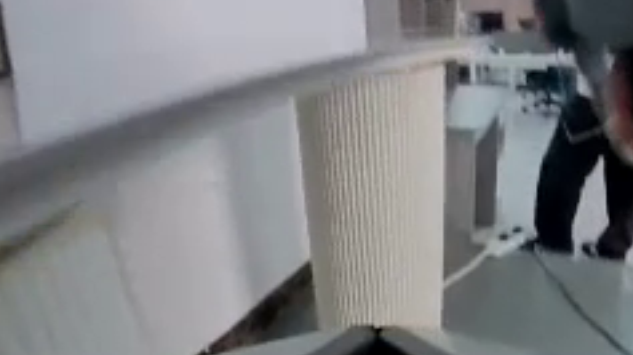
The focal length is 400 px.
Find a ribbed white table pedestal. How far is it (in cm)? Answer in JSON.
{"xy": [375, 190], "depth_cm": 71.3}
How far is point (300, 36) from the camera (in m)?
1.23
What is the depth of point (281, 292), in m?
1.19
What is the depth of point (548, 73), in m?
4.18
